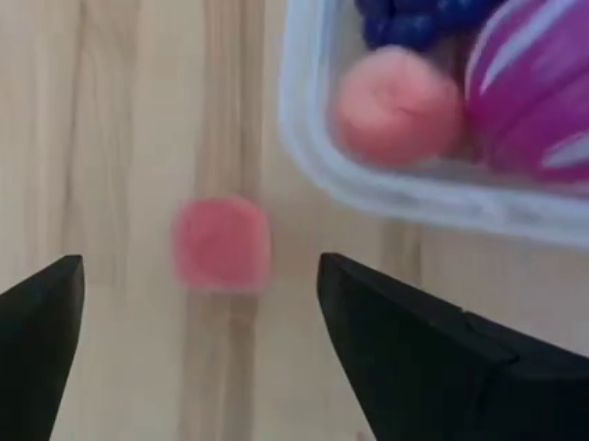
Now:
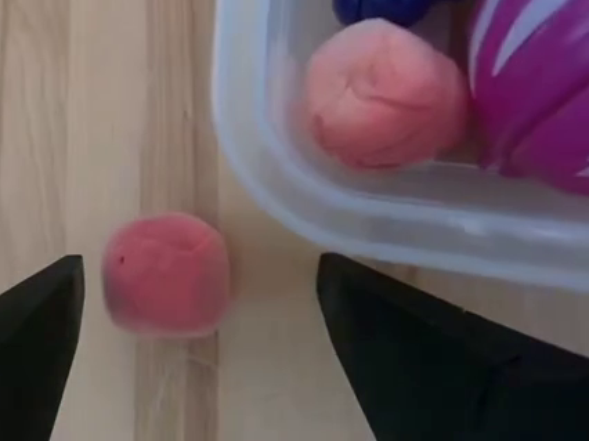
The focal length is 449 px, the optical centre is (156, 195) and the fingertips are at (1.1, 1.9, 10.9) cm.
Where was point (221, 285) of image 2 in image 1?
[264, 253]
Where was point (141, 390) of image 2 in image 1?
[191, 339]
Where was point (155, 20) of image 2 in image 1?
[211, 33]
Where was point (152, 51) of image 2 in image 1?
[208, 60]
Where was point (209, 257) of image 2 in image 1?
[251, 233]
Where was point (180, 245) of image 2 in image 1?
[228, 223]
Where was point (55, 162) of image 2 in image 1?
[122, 152]
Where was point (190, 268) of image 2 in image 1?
[234, 243]
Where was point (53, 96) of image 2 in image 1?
[122, 94]
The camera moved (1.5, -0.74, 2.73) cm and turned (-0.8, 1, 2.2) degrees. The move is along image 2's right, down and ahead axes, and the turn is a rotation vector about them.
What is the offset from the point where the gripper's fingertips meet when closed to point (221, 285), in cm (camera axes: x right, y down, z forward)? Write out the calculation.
Match in image 1: (264, 253)
Lens distortion: small
Without the rotation = (264, 253) rotated by (0.8, -1, -2.2) degrees = (258, 242)
Disparity in y = 242 - 285 = -43 px
Pixels from centre = 242 - 195 = 47 px
Depth = (focal length * move down - pixels from centre * move ahead) / disparity = (449 * (-0.74) - 47 * 2.73) / (-43) = (-332.26 - 128.31) / (-43) = -460.57 / (-43) = 10.7 cm
Right of the camera = (x - centre x) * depth / focal length = (221 - 156) * 10.7 / 449 = 1.5 cm
Down from the camera = (y - centre y) * depth / focal length = (285 - 195) * 10.7 / 449 = 2.1 cm
From the fingertips = (right, down, depth) - fingertips = (1.5, 2.1, 10.7) - (1.1, 1.9, 10.9) = (0.4, 0.2, -0.2) cm
Would closing now pinch that exact spot? yes
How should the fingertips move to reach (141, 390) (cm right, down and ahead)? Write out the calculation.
Match in image 1: (191, 339)
Lens distortion: small
Without the rotation = (191, 339) rotated by (0.8, -1, -2.2) degrees = (188, 331)
Disparity in y = 331 - 390 = -59 px
Pixels from centre = 331 - 195 = 136 px
Depth = (focal length * move down - pixels from centre * move ahead) / disparity = (449 * (-0.74) - 136 * 2.73) / (-59) = (-332.26 - 371.28) / (-59) = -703.54 / (-59) = 11.9 cm
Right of the camera = (x - centre x) * depth / focal length = (141 - 156) * 11.9 / 449 = -0.4 cm
Down from the camera = (y - centre y) * depth / focal length = (390 - 195) * 11.9 / 449 = 5.2 cm
From the fingertips = (right, down, depth) - fingertips = (-0.4, 5.2, 11.9) - (1.1, 1.9, 10.9) = (-1.5, 3.3, 1.0) cm
Would closing now pinch that exact spot? no
